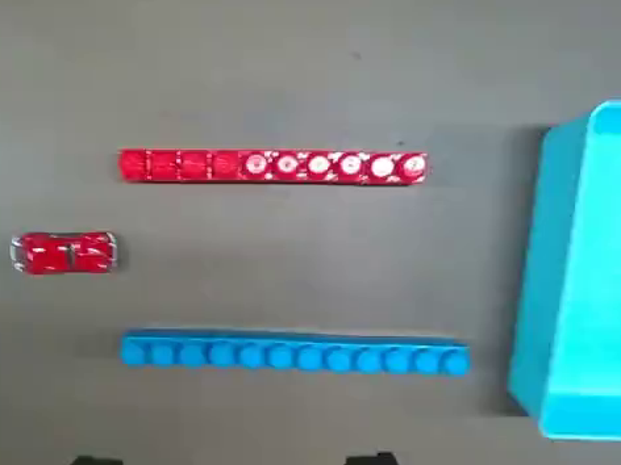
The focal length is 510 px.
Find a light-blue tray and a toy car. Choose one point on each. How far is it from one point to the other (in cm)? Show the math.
Light-blue tray: pixel (534, 288), depth: about 54.0 cm
Toy car: pixel (62, 252), depth: about 54.4 cm
Difference across the image: about 50.6 cm
Depth difference = 54.4 - 54.0 = 0.4 cm
Distance = sqrt(difference across the image^2 + depth difference^2) = sqrt(50.6^2 + 0.4^2) = 50.6 cm
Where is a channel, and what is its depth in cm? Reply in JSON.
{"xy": [278, 255], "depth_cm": 57.1}
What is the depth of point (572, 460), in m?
0.615
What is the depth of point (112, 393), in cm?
61.1
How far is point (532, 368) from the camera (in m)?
0.537
